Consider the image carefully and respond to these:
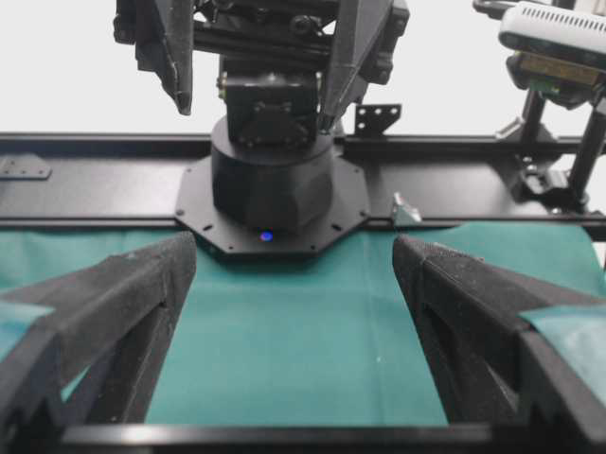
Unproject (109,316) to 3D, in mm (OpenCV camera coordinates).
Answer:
(-35, 17, 114)

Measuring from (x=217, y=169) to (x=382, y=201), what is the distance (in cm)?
19.3

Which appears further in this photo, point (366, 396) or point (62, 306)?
point (366, 396)

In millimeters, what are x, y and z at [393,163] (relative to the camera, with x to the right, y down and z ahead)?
(122, -76, 756)

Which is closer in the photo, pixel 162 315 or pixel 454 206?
pixel 162 315

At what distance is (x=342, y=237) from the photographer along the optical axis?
61.9 cm

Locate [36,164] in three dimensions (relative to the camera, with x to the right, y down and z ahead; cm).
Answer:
(-31.5, -7.3, 74.0)

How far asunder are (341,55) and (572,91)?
21.1 centimetres

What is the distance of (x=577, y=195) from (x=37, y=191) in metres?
0.619

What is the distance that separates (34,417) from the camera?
0.091 m

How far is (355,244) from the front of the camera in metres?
0.624

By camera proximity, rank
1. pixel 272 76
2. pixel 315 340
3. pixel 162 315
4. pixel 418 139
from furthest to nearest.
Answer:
pixel 418 139
pixel 272 76
pixel 315 340
pixel 162 315

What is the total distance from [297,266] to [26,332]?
50.6 cm

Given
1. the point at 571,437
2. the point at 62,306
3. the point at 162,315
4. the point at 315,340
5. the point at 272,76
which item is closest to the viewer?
the point at 571,437

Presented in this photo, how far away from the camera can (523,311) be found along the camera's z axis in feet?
0.329

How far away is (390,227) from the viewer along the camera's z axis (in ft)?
2.101

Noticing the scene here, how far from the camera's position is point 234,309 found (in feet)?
1.831

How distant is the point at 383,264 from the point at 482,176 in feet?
0.707

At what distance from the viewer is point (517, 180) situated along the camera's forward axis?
733mm

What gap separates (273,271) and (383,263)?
11.1 centimetres

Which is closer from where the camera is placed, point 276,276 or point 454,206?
point 276,276

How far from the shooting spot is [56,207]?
2.195 feet

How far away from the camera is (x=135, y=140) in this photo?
755mm
